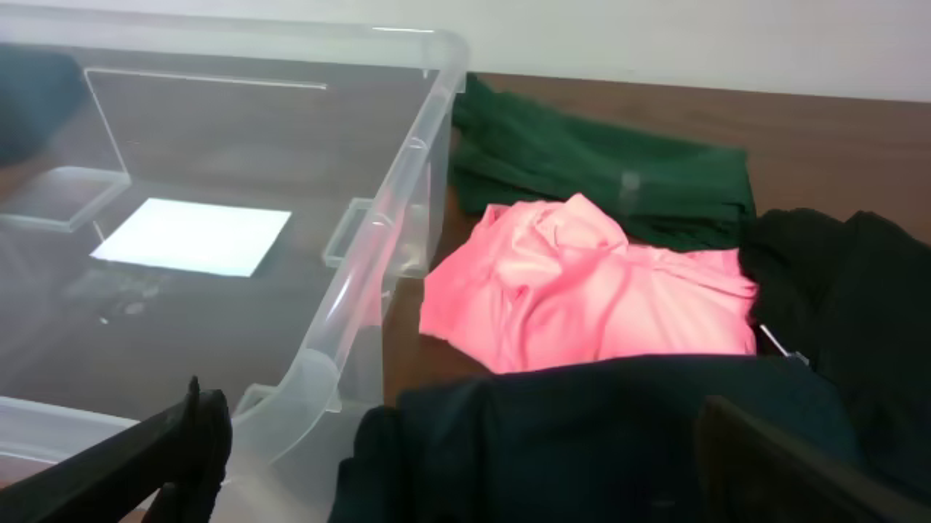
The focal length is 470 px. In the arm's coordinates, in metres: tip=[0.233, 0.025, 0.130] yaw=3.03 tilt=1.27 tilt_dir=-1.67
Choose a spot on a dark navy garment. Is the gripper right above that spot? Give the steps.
Dark navy garment: at (611, 438)
Going straight down, the gripper lands: below the image
Gap right in the image ≈ 0.057 m
Gap up in the image ≈ 0.046 m
Image right, in the arm's axes = (cos(yaw), sin(yaw)) = (cos(3.03), sin(3.03)) = (-0.994, 0.111)
Image up, in the arm's axes = (-sin(yaw), cos(yaw)) = (-0.111, -0.994)
Move = gap right × image right + gap up × image up = 0.057 × (-0.994, 0.111) + 0.046 × (-0.111, -0.994) = (-0.062, -0.039) m
Goal = tip + move = (0.233, 0.025) + (-0.062, -0.039) = (0.171, -0.014) m
Distance to move = √((-0.062)² + (-0.039)²) = 0.073 m
Lined up (within 0.02 m)? 0.073 ≥ 0.02, so no
